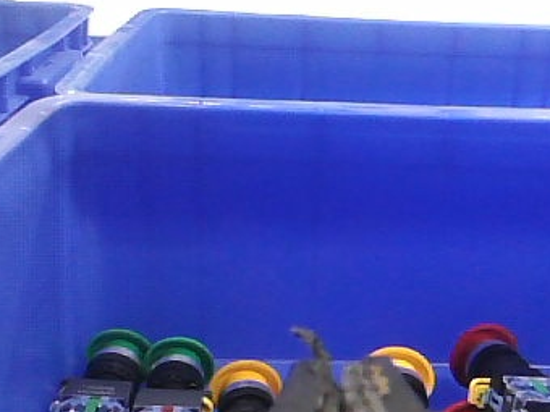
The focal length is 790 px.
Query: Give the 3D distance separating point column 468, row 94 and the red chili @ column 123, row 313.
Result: The camera can't see the red chili from here.
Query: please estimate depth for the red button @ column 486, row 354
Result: 0.401 metres
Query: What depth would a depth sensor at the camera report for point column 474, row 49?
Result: 0.730 metres
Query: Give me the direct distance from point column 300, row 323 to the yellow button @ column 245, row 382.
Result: 0.066 metres
